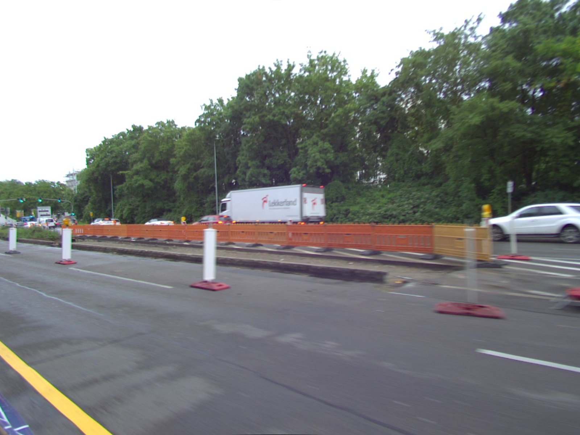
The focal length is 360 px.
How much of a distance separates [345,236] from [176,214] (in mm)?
40282

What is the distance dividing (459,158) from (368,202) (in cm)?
849

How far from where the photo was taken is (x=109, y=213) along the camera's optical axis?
71715mm

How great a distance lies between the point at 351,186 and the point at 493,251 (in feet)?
75.9

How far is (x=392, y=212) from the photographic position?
26.2 m

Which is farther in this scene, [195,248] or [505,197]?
[505,197]

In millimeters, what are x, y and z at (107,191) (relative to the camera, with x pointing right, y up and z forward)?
(-35758, 4876, 69741)

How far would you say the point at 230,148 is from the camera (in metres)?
39.9

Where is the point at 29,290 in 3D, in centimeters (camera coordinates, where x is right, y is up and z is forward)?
(-569, -156, 773)

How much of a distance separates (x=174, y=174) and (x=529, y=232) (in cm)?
4564

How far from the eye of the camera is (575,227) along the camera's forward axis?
16078mm

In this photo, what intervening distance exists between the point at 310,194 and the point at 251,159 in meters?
13.9

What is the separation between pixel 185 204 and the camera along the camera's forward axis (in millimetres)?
48676

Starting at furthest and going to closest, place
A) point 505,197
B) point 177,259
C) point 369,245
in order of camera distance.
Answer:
point 505,197 > point 177,259 > point 369,245

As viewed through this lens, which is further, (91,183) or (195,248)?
(91,183)

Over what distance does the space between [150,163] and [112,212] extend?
1893 cm

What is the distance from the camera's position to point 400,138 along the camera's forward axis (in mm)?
30883

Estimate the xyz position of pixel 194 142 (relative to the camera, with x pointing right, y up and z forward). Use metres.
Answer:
(-12.78, 9.67, 47.65)

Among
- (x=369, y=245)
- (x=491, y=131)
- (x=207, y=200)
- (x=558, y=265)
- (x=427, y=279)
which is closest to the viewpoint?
(x=427, y=279)

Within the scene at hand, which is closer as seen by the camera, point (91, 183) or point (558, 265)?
point (558, 265)

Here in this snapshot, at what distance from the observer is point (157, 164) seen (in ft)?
181

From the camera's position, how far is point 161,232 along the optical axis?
2431 cm

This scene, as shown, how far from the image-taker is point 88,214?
239 ft
